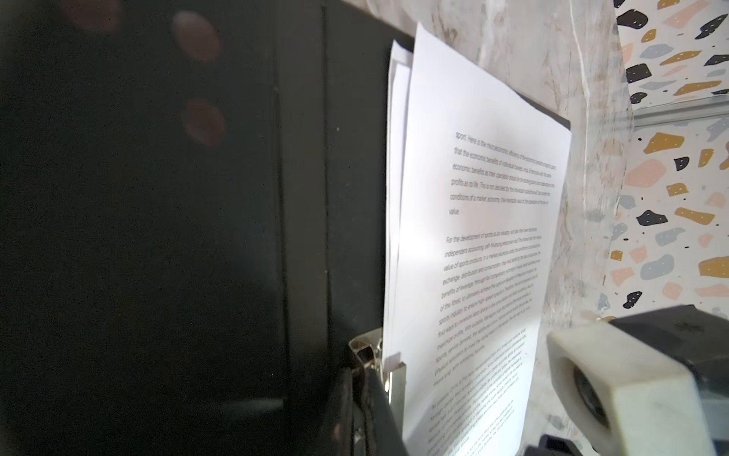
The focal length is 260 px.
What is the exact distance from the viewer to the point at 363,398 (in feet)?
0.256

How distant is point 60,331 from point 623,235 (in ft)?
2.792

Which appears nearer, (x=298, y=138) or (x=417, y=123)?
(x=298, y=138)

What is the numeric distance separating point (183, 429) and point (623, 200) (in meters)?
0.846

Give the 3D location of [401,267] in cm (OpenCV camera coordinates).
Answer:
(1.7, 1.1, 10.4)

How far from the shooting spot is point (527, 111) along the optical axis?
0.166m

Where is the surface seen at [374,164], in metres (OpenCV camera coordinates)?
(0.005, -0.024, 0.089)

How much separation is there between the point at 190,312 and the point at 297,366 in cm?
3.6

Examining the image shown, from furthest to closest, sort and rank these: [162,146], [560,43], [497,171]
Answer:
[560,43], [497,171], [162,146]

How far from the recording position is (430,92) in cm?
10.1

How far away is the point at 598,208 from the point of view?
39.9 centimetres

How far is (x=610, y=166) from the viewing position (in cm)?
41.6

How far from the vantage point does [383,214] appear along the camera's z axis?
0.311ft

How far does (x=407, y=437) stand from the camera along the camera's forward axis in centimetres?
12.5

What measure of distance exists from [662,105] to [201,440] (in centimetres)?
85.9

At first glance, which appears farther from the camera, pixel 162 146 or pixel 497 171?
pixel 497 171

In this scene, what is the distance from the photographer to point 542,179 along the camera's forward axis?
0.665ft
